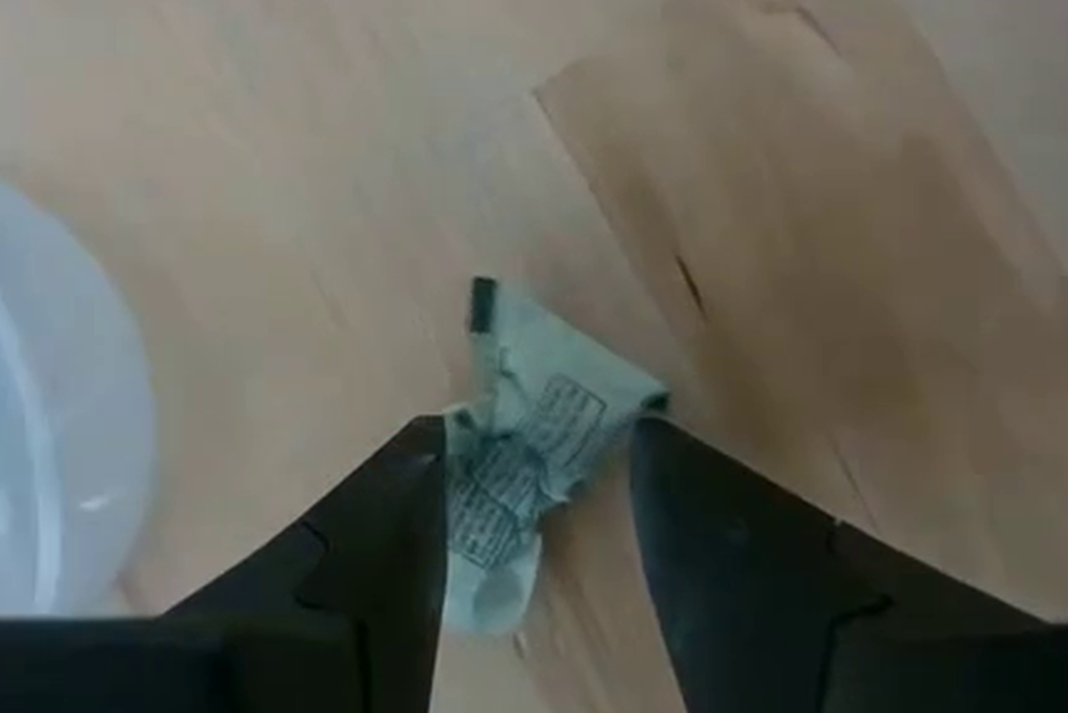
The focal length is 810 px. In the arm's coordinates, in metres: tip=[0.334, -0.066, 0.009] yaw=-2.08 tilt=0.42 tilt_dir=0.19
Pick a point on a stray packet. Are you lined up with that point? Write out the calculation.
Stray packet: at (565, 396)
Where the gripper would land: (543, 452)
Gap right in the picture ≈ 0.003 m
Gap up in the picture ≈ 0.009 m
Picture right, in the arm's axes = (cos(yaw), sin(yaw)) = (cos(-2.08), sin(-2.08)) = (-0.487, -0.873)
Picture up, in the arm's axes = (-sin(yaw), cos(yaw)) = (0.873, -0.487)
Move = gap right × picture right + gap up × picture up = 0.003 × (-0.487, -0.873) + 0.009 × (0.873, -0.487) = (0.006, -0.007) m
New position = tip + move = (0.334, -0.066) + (0.006, -0.007) = (0.340, -0.073) m
Length of the move = √(0.006² + (-0.007)²) = 0.009 m
Lined up (within 0.02 m)? 0.009 < 0.02, so yes
